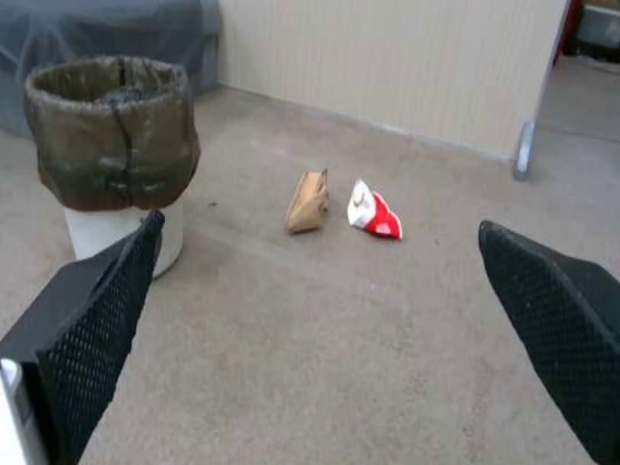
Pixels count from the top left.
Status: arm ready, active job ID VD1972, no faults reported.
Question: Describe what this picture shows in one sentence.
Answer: A gripper's two dark fingers frame a concrete floor with a crumpled brown item and a red and white item lying on it, and a white bin lined with a dark bag stands to the left.

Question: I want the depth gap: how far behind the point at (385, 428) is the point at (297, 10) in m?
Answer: 0.94

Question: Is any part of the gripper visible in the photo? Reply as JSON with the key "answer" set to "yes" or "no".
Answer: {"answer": "yes"}

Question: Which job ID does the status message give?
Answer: The active job ID is VD1972.

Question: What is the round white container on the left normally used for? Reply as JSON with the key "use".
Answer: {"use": "holding trash"}

